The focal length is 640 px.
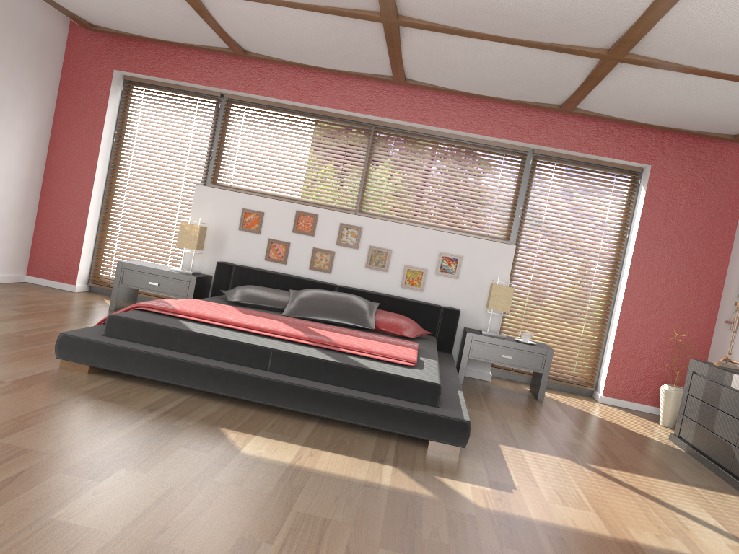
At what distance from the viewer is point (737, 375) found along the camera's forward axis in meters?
3.85

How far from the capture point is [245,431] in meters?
2.93

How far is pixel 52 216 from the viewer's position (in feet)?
19.7

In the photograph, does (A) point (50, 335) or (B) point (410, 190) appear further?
(B) point (410, 190)

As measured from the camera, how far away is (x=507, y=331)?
5.84 m

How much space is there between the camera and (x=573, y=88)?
4.67 meters

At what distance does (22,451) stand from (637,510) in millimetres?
2555

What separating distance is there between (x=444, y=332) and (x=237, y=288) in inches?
69.2

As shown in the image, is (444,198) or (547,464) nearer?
(547,464)

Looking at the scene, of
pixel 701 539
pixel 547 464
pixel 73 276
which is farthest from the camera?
pixel 73 276

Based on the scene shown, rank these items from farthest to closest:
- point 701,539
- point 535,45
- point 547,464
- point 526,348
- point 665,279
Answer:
1. point 665,279
2. point 526,348
3. point 535,45
4. point 547,464
5. point 701,539

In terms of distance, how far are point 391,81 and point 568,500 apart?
378cm

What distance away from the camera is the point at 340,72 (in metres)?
5.47

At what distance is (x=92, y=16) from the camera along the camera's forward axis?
5185mm

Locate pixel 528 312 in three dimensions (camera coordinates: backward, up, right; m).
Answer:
(-5.82, -0.32, 1.45)

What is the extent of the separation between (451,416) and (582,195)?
3346mm

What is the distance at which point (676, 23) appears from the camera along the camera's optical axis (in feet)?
10.7

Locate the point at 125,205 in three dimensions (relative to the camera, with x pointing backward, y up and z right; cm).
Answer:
(-619, 69, -235)

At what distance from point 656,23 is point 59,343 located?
3523mm

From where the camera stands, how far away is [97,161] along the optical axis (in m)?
5.95

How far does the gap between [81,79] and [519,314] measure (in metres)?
4.59

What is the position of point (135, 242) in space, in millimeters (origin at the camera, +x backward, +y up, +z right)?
(-6129, 335, -2243)

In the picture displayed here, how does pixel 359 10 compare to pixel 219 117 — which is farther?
pixel 219 117
